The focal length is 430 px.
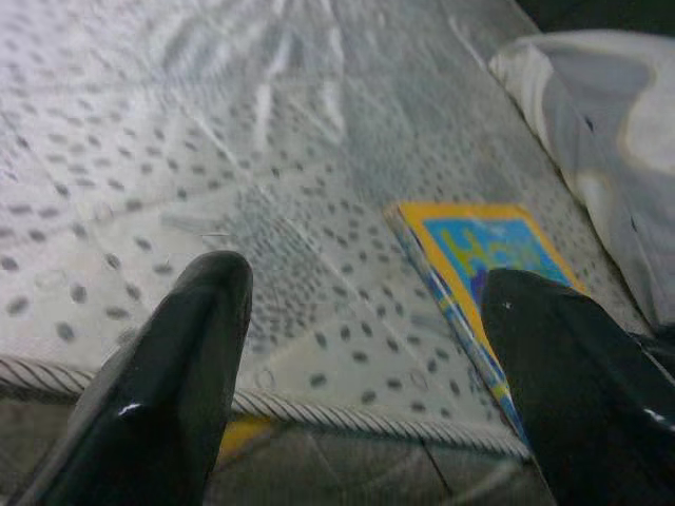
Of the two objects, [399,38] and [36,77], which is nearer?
[36,77]

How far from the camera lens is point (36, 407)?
0.526 ft

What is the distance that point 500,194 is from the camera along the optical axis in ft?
1.41

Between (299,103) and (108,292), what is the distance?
0.24 meters

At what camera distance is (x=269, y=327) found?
0.21m

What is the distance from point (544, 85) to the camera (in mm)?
580

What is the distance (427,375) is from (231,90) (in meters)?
0.26

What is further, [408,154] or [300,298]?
[408,154]

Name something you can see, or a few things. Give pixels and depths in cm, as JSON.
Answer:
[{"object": "book", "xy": [475, 265], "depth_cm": 30.8}]

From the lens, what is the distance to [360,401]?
0.21 m

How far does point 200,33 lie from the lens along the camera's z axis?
1.208 ft

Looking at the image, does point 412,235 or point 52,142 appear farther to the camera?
point 412,235

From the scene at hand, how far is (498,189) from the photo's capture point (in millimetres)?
433

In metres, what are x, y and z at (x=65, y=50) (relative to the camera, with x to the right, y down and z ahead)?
(-0.185, -0.134, 0.281)

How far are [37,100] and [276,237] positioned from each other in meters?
0.16

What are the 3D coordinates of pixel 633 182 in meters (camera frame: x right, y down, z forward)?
(0.289, -0.068, 0.421)

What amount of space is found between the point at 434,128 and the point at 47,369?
0.40 m

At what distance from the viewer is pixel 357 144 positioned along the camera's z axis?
1.183ft
